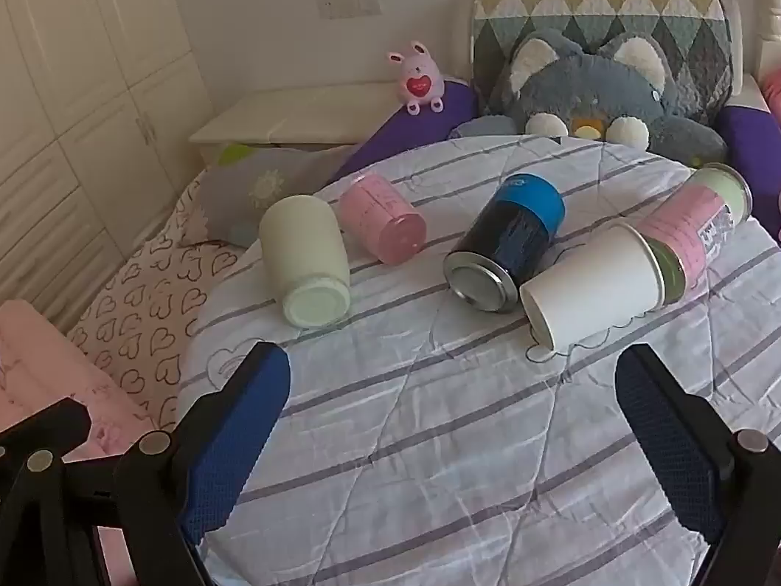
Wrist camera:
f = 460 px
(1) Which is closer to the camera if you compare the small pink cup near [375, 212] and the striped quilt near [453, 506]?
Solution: striped quilt
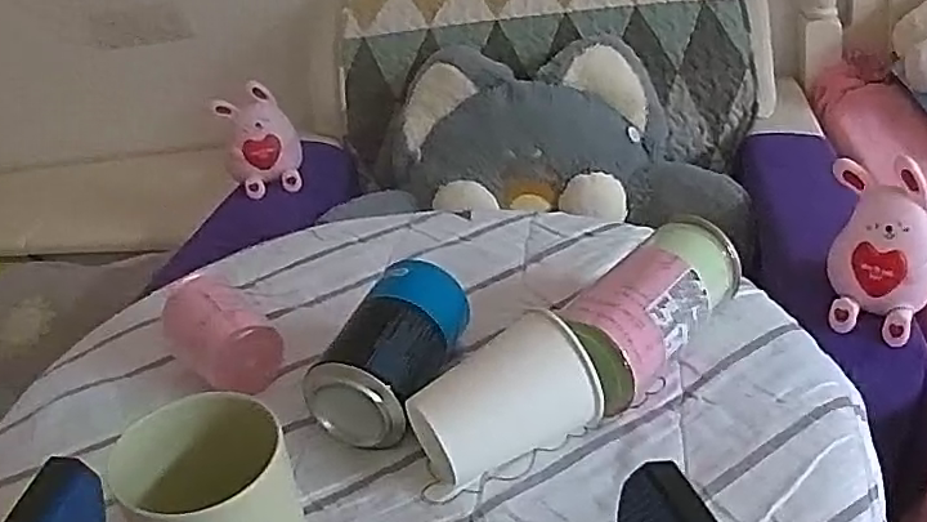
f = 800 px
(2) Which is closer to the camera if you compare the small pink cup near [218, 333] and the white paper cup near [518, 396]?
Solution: white paper cup
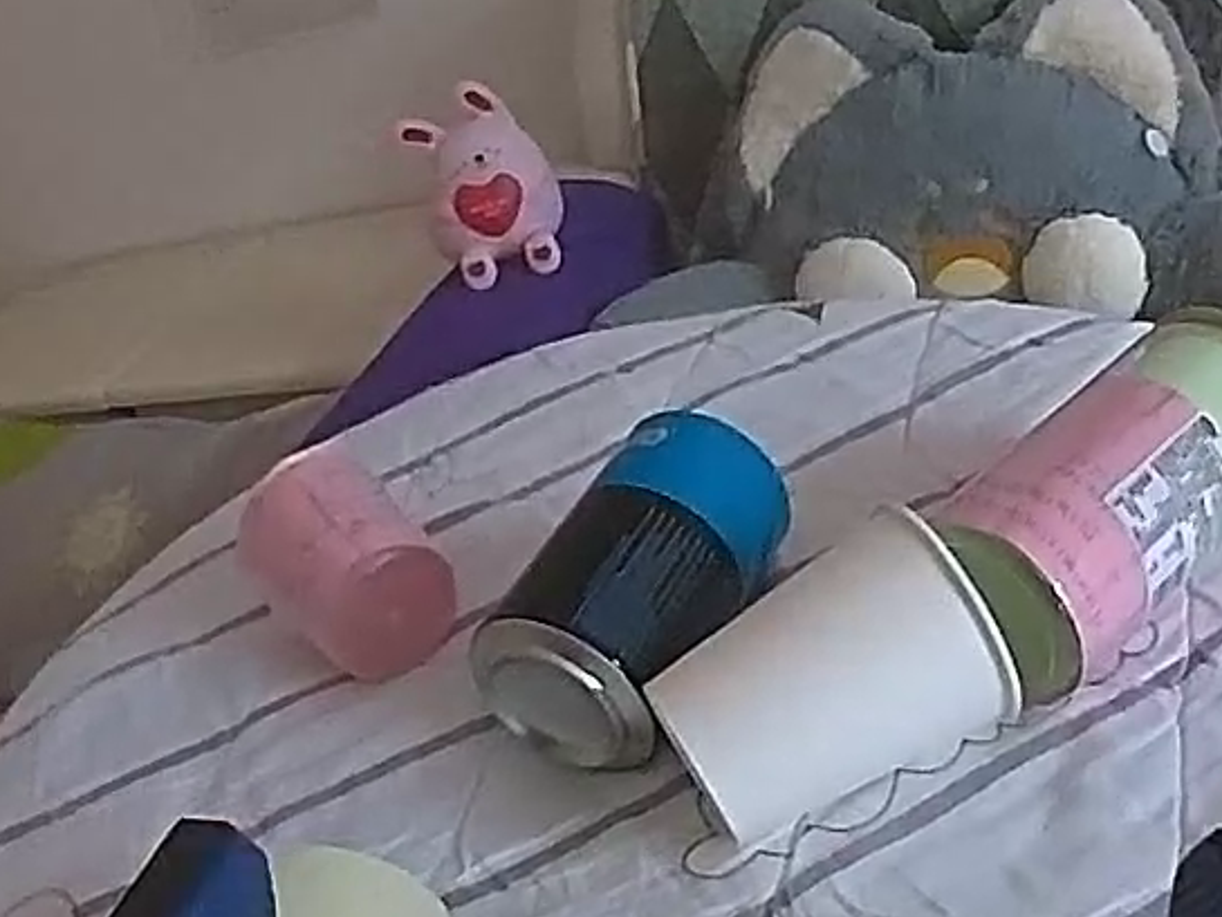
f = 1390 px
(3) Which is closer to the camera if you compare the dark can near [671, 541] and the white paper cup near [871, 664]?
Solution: white paper cup
